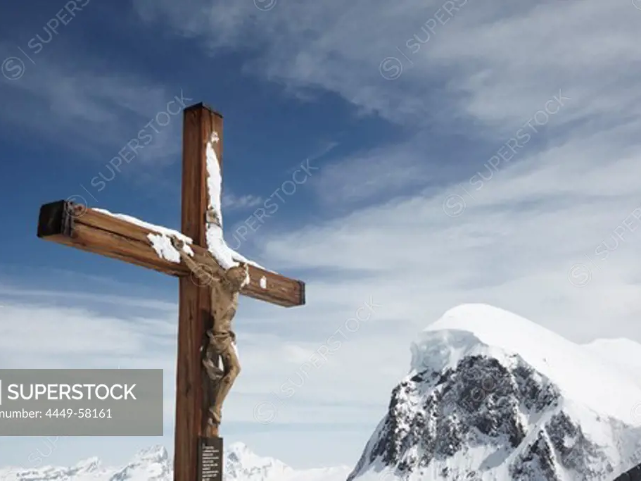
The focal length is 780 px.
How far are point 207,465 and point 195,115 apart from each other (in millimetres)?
2840

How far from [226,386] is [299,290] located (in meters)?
1.81

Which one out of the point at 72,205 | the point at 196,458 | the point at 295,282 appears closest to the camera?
the point at 72,205

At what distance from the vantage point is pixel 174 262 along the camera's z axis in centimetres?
569

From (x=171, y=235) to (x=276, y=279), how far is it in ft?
5.03

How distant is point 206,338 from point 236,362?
287mm

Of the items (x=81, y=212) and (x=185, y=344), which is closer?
(x=81, y=212)

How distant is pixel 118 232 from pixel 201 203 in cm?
124

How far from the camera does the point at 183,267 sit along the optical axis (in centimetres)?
580

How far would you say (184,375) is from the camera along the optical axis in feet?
19.0

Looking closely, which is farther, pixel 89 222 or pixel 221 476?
pixel 221 476

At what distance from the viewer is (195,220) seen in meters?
6.24

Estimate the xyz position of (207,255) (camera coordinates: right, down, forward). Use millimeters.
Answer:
(-874, 115, 6067)

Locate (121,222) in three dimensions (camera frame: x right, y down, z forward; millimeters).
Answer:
(-1317, -116, 5167)

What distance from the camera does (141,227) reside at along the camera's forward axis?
5370 millimetres

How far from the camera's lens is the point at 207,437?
5.79 metres

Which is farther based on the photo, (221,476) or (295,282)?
(295,282)

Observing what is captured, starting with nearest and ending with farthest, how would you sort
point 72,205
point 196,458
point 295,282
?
point 72,205 → point 196,458 → point 295,282

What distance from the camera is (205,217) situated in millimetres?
6242

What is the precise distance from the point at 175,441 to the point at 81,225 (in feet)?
6.36

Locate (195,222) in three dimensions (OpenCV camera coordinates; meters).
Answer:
(-0.99, -0.14, 6.24)

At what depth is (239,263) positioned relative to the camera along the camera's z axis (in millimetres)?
6431

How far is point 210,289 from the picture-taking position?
19.7 feet
